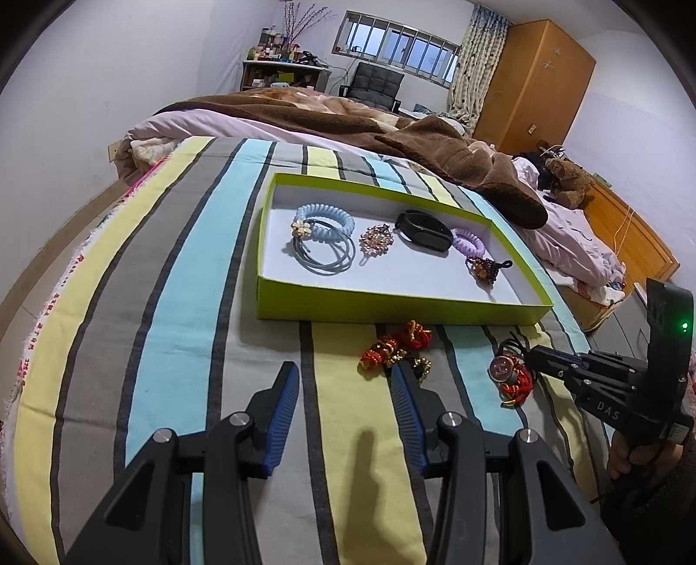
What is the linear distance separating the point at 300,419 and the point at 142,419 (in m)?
0.09

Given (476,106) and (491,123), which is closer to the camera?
(491,123)

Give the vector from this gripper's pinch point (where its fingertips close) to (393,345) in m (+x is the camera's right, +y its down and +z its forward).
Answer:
(0.030, -0.006, 0.030)

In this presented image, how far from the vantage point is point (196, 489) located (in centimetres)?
8.7

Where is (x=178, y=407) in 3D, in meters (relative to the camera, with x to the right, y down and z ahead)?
(-0.084, 0.055, 0.110)

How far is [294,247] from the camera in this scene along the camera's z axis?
20.6 centimetres

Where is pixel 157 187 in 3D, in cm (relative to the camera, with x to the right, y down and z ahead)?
(-20.8, -12.5, 22.5)

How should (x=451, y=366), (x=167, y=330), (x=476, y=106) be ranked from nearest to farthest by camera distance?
(x=167, y=330) → (x=451, y=366) → (x=476, y=106)

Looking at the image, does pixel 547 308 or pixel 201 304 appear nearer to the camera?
pixel 201 304

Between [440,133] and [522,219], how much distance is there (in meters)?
0.39

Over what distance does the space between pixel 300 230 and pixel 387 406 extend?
140mm

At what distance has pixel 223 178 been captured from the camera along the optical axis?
0.27m

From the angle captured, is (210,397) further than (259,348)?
No

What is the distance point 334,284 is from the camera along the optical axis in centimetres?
19.4

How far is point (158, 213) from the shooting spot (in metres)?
0.20

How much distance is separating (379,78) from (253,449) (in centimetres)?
274.7

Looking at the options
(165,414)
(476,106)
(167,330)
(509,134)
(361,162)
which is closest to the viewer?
(165,414)

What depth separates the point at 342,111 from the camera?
971 millimetres

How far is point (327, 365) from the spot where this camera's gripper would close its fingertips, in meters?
0.02

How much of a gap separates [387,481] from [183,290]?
169mm

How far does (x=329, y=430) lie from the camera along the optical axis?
0.417ft

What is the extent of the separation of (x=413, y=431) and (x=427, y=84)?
290.8 centimetres

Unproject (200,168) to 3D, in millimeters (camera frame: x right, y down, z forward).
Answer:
(-179, -164, 272)

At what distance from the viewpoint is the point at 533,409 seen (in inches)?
6.43

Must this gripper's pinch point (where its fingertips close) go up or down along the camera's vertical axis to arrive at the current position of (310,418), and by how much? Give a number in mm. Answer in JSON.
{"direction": "down", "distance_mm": 27}

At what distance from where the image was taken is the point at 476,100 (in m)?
1.76

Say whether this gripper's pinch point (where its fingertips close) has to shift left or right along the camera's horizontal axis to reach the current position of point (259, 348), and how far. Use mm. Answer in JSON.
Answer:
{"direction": "left", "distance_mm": 48}
